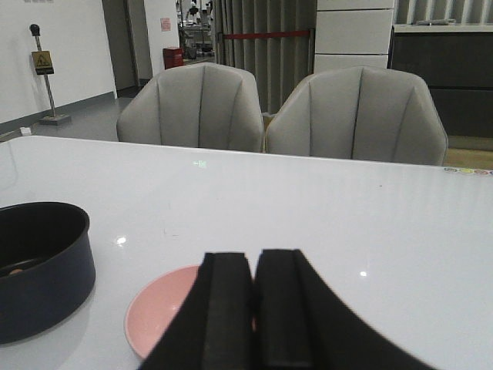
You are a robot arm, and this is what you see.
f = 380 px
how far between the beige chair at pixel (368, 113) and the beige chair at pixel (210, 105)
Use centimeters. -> 49.1
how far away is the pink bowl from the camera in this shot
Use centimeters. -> 37.7
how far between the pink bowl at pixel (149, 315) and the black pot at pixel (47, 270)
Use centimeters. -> 11.6
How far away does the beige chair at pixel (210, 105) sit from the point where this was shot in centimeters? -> 123.6
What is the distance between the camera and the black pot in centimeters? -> 39.1
